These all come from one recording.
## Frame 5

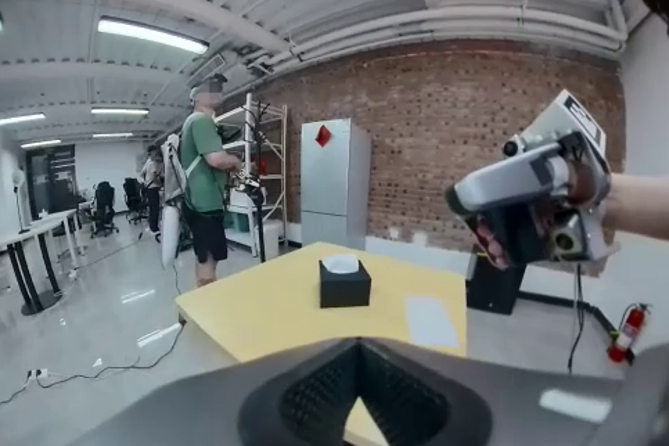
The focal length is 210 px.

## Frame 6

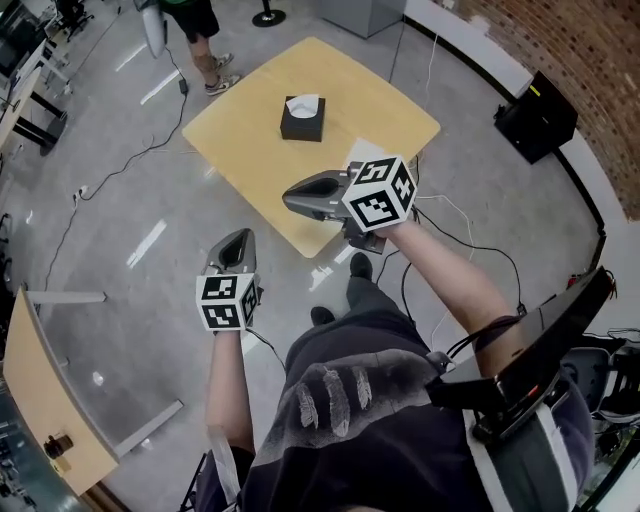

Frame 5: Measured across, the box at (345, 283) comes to 0.107 m.
